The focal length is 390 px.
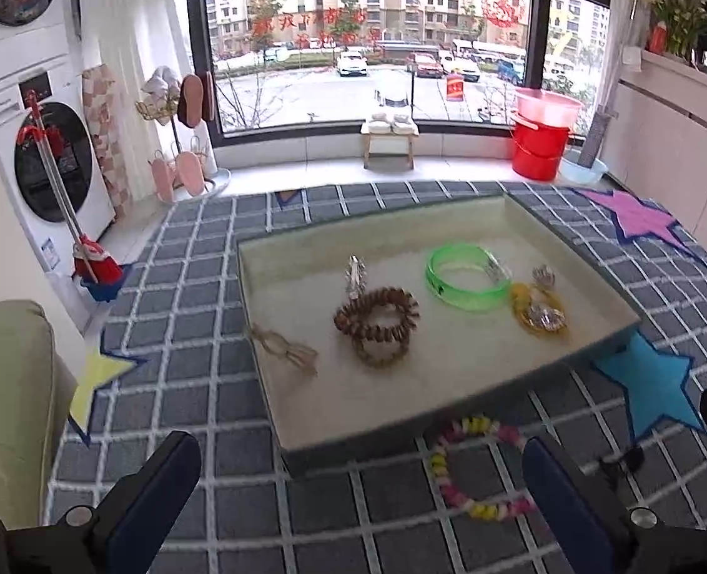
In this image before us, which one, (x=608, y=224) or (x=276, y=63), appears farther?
(x=276, y=63)

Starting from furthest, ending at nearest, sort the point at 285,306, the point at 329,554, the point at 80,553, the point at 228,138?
1. the point at 228,138
2. the point at 285,306
3. the point at 329,554
4. the point at 80,553

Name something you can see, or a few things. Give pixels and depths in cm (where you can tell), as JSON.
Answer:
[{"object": "brown bead coil", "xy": [378, 325], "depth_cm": 28.1}, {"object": "shallow tray", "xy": [293, 447], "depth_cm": 17.9}, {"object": "yellow bracelet", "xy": [540, 312]}, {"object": "silver clip", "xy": [356, 278], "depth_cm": 32.6}, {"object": "small silver charm", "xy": [544, 275], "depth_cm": 32.0}, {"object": "green bangle", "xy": [465, 287]}]

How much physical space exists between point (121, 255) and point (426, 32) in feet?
5.92

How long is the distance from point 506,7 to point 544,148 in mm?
827

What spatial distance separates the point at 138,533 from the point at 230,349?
0.725ft

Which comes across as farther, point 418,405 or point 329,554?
point 418,405

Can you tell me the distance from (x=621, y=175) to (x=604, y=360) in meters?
2.09

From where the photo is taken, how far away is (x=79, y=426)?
219 millimetres

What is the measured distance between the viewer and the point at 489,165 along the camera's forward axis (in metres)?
1.96

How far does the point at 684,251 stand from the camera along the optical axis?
38.6 cm

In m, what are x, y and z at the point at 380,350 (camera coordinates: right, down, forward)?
(0.018, 0.043, 0.261)

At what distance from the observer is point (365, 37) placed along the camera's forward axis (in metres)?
1.68

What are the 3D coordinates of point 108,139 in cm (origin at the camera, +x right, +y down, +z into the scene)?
(-112.7, -71.2, 143.0)

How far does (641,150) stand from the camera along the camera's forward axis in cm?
152.2

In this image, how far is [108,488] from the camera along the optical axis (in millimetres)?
185

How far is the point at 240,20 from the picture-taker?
1.55 meters

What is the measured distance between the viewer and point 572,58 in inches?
65.48
